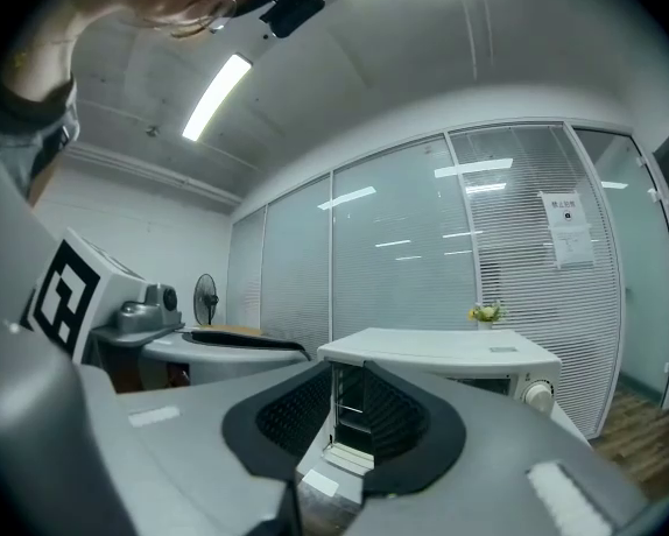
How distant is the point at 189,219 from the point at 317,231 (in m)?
2.53

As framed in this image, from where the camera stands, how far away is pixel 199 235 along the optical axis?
8.668 feet

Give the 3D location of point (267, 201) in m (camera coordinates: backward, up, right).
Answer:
(-2.342, 0.947, -0.947)

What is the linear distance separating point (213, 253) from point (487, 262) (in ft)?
11.80

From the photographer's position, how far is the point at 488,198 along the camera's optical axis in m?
0.87

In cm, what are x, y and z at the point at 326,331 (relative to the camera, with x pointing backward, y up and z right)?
(-147.8, -55.4, -6.9)

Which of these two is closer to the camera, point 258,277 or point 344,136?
point 344,136

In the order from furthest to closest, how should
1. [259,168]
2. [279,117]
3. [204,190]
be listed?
[259,168] → [204,190] → [279,117]

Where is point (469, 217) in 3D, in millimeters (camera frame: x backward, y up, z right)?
(-943, 339, 864)

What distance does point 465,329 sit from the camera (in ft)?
2.87

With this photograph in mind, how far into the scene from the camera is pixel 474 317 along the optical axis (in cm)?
71.1

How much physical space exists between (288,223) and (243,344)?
2.00 meters

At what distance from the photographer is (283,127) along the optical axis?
2210mm

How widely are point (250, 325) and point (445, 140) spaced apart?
295.2 cm

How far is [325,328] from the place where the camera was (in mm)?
1488

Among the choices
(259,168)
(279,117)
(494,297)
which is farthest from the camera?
(259,168)

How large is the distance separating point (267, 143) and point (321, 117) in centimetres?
103.3

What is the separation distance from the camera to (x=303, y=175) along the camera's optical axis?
1.98m

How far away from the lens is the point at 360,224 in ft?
4.67

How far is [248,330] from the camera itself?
1.80 metres

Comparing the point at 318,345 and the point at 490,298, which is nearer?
the point at 490,298

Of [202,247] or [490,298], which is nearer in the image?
[490,298]

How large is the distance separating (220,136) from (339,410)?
3594mm
